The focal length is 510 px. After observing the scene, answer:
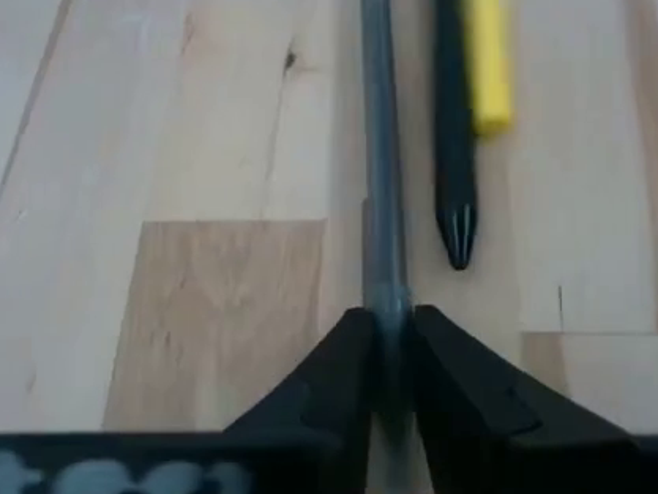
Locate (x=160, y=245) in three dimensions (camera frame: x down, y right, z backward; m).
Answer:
(0.000, -0.034, -0.106)

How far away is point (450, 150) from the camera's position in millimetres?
98

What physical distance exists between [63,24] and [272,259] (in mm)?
84

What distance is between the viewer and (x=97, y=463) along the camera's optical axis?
35mm

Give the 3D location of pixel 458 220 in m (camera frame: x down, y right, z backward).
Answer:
(-0.005, 0.024, -0.093)

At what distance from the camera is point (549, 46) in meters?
0.10

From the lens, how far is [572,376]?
0.09 meters

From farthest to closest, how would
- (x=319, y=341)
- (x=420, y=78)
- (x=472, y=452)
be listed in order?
(x=420, y=78) > (x=319, y=341) > (x=472, y=452)

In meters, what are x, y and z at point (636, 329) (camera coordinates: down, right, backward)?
(0.014, 0.053, -0.085)

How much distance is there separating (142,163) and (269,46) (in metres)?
0.04

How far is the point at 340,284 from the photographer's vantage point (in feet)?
0.32

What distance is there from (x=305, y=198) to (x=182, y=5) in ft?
0.20

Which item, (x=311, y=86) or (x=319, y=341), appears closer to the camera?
(x=319, y=341)

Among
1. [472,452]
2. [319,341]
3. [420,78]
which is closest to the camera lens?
[472,452]

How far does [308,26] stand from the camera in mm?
116

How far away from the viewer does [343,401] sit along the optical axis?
2.60 inches

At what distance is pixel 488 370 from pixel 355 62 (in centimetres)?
7.1

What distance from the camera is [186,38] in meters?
0.12

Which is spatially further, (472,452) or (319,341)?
(319,341)

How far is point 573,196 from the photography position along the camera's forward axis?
9.4 cm

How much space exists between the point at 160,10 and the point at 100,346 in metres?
0.08

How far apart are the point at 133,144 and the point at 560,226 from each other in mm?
91
